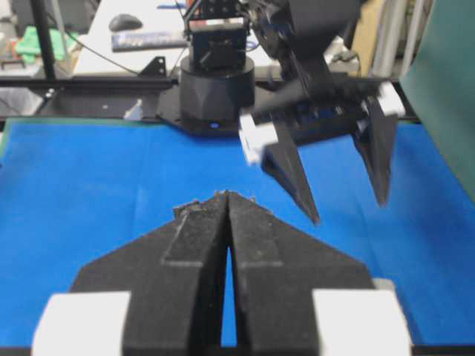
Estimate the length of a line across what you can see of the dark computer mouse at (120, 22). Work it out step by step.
Real span ≈ 8.6 cm
Edges: (109, 24), (139, 20)
Span in pixels = √((139 − 109)² + (24 − 20)²) = 30 px
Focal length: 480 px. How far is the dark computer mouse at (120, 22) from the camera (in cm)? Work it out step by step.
Depth = focal length × real span / span in pixels = 480 × 8.6 / 30 = 137.6 cm
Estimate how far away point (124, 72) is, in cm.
107.1
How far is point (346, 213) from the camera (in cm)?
61.3
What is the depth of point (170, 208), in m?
0.614
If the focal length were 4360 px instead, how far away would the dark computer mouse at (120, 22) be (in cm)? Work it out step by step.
Depth = focal length × real span / span in pixels = 4360 × 8.6 / 30 = 1249.9 cm
